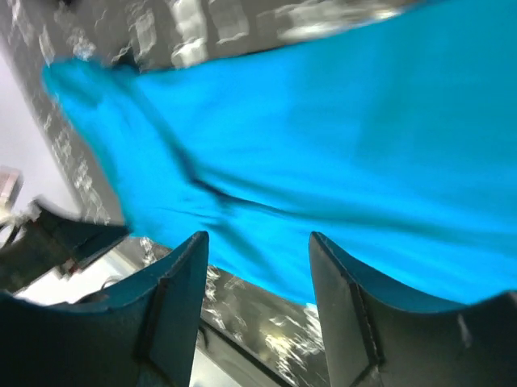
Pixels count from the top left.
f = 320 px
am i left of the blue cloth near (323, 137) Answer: yes
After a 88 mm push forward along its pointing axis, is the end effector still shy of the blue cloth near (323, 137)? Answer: no
